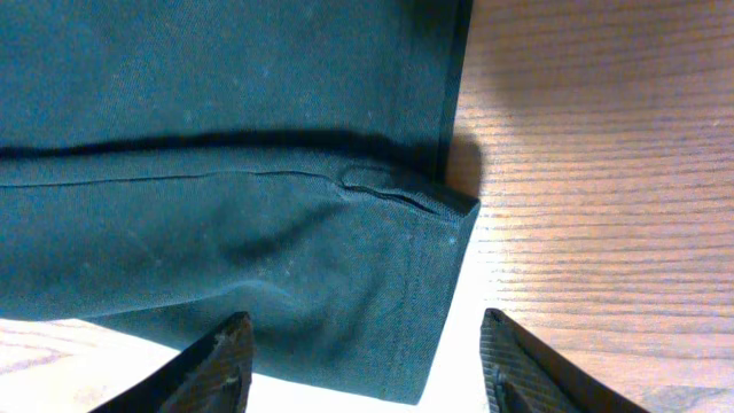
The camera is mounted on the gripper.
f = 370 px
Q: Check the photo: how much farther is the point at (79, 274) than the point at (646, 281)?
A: 4.1 cm.
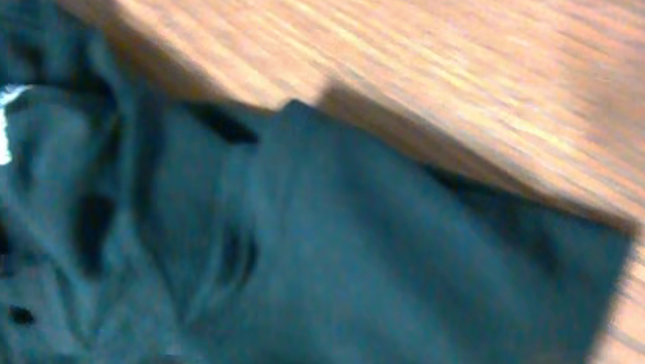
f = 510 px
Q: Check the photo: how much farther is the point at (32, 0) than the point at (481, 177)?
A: 6.9 cm.
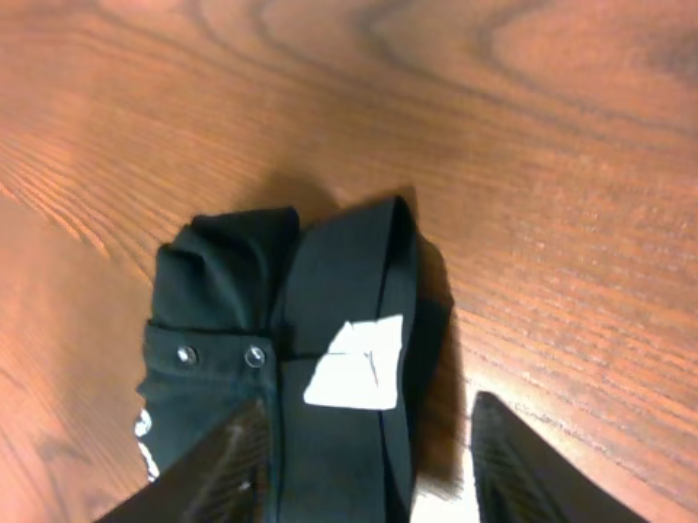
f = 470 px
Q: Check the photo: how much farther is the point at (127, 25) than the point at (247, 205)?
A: 11.8 cm.
